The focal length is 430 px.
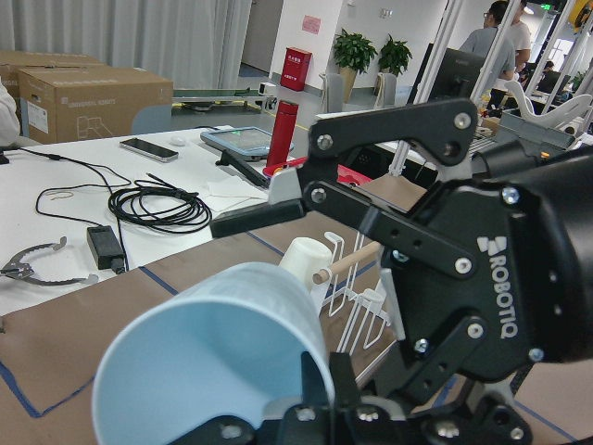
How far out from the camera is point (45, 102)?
2.542m

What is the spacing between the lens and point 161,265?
71.7 centimetres

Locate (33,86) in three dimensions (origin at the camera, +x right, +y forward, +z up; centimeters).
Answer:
(-157.9, 255.2, 82.1)

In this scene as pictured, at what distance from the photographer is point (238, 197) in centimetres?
116.9

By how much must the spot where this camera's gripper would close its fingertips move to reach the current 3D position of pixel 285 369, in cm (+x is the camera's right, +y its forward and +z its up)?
(-1.8, 3.7, -0.9)

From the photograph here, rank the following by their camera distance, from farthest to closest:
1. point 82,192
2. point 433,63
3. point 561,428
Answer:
point 433,63
point 82,192
point 561,428

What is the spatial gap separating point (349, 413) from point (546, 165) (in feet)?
0.385

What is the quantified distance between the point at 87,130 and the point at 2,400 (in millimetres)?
2626

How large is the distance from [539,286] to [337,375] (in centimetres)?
7.6

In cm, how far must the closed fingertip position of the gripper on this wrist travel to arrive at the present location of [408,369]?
3.0

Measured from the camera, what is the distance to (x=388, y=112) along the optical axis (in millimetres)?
152

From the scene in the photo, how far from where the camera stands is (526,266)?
5.97 inches

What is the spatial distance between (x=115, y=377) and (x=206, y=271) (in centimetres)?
59.2

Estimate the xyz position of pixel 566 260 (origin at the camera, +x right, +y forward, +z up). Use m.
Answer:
(0.085, 0.137, -0.012)

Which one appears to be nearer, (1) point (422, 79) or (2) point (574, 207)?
(2) point (574, 207)

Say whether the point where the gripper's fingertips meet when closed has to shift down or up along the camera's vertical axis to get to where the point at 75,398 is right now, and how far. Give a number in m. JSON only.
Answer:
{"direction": "down", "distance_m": 0.136}

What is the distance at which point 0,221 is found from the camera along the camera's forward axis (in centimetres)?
84.5

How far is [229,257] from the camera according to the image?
2.579 ft

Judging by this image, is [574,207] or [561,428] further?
[561,428]

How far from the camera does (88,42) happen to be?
3345 mm

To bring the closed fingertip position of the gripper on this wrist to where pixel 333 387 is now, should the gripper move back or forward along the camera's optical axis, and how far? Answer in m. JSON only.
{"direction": "back", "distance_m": 0.029}

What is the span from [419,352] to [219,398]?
0.086 metres

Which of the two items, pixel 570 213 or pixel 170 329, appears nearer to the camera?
pixel 570 213

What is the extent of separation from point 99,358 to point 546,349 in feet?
1.705

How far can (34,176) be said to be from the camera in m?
1.021

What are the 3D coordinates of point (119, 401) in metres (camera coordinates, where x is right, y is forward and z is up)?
(-0.062, 0.150, -0.062)

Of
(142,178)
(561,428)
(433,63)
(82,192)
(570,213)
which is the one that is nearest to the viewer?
(570,213)
